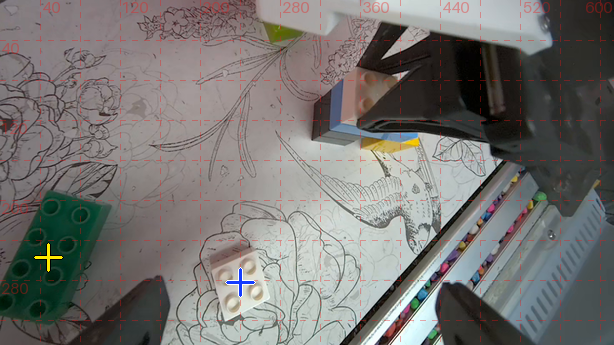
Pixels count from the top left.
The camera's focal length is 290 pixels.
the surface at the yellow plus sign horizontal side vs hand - Left
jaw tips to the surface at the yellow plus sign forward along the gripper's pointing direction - 5.5 centimetres
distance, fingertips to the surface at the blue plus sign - 11.2 centimetres
